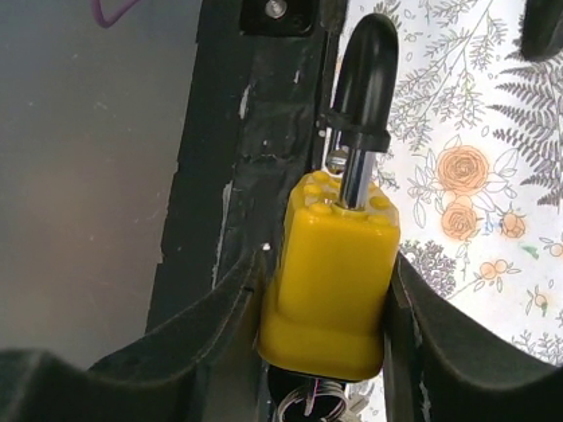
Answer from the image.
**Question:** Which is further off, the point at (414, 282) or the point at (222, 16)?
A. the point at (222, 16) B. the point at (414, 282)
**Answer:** A

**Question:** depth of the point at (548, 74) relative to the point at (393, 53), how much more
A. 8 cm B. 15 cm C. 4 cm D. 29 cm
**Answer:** D

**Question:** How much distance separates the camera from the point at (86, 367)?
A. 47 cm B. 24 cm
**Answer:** A

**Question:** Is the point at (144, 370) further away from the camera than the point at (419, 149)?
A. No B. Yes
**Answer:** A

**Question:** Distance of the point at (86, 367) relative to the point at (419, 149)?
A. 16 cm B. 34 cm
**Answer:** B

